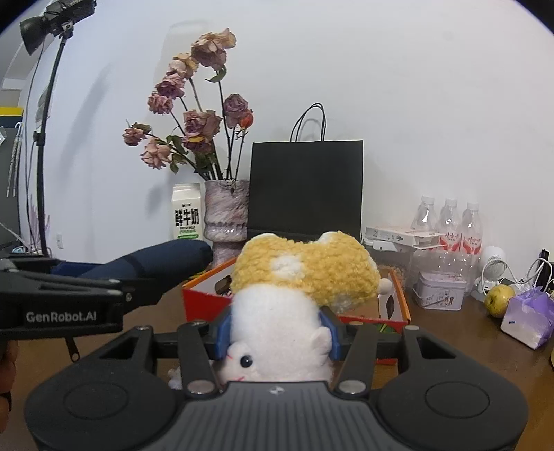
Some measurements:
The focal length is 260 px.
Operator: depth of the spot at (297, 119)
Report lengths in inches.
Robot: 23.6
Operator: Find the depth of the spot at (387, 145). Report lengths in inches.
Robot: 21.3
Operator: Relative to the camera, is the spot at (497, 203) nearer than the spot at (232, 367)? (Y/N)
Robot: N
